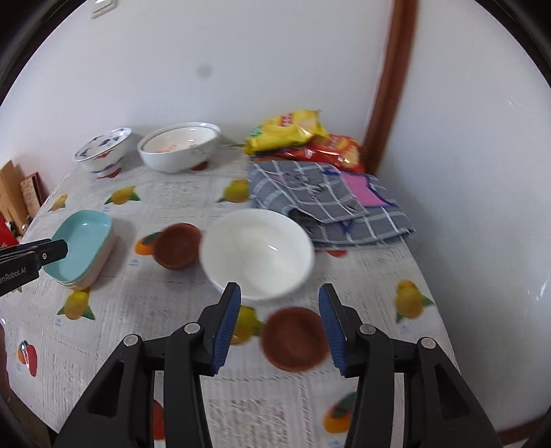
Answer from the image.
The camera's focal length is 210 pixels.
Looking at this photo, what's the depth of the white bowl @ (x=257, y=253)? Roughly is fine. 27 centimeters.
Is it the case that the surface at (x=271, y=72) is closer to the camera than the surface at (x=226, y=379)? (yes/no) No.
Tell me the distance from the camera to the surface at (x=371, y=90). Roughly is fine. 47 centimeters.
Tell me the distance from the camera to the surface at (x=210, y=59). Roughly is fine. 37 centimeters.
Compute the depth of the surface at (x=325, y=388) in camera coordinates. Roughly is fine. 18 centimeters.
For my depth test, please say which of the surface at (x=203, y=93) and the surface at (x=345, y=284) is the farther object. The surface at (x=203, y=93).
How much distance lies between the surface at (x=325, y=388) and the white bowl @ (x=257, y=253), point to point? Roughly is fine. 19 centimeters.
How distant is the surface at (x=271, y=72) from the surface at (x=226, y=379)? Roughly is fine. 61 centimeters.
